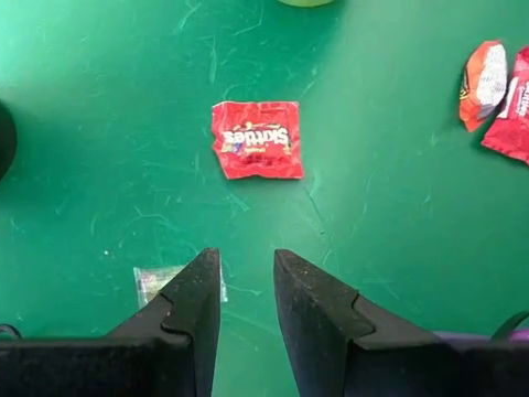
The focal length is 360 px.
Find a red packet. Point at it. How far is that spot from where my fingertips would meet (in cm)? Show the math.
Where the fingertips would meet: pixel (249, 264), depth ≈ 11.0 cm
Red packet: pixel (255, 126), depth ≈ 31.8 cm
Forward = object depth - fingertip depth = 31.8 - 11.0 = 20.8 cm
Right of the fingertips ≈ 2.5 cm
Down from the fingertips ≈ -8.6 cm
Straight-line distance = √(forward² + right² + down²) = √(20.8² + 2.5² + (-8.6)²) = 22.6 cm
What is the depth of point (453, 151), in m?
0.317
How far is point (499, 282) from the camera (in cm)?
30.0
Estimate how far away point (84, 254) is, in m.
0.316
